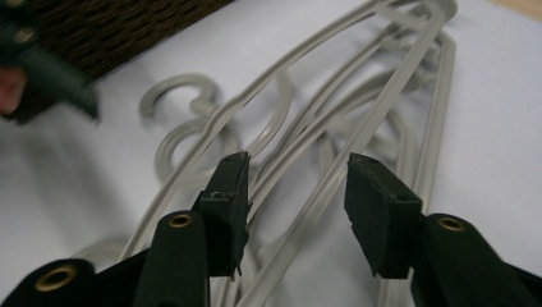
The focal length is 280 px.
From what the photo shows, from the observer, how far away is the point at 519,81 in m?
0.22

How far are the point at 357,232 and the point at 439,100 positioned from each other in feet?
0.54

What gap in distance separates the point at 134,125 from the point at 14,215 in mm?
105

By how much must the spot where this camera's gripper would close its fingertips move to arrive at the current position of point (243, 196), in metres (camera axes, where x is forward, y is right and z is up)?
(-0.025, -0.017, -0.007)

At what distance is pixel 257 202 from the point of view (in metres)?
0.18

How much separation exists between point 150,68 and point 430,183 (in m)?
0.26

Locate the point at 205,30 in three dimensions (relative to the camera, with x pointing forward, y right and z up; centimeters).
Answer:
(28.5, -6.7, 12.7)

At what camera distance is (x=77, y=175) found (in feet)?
0.70

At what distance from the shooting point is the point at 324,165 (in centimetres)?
19.5

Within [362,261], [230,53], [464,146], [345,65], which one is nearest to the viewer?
[362,261]

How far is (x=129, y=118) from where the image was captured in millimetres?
237

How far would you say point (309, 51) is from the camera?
0.834 ft

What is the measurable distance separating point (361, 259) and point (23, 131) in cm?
29.1

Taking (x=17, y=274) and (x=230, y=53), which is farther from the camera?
(x=230, y=53)

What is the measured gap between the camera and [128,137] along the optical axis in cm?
22.8

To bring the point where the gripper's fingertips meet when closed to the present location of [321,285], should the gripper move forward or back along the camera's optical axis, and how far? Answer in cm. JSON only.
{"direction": "forward", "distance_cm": 5.1}

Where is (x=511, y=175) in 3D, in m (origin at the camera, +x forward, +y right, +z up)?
(0.185, 0.162, -0.015)

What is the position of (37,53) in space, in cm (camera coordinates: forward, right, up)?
(13.4, -11.3, 4.9)

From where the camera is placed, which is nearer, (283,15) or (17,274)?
(17,274)

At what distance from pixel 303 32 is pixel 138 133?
17.8cm

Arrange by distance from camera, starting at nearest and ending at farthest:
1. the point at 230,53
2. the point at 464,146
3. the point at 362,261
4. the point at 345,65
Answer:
1. the point at 362,261
2. the point at 464,146
3. the point at 345,65
4. the point at 230,53

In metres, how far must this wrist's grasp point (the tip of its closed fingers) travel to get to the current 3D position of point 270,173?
0.08

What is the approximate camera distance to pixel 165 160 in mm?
212

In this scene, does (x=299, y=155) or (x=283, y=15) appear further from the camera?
(x=283, y=15)

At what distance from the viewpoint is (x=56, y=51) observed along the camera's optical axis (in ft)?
0.73

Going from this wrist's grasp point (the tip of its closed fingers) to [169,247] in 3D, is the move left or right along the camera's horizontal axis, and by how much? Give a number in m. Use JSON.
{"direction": "left", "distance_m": 0.030}

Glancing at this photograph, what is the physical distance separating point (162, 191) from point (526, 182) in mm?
246
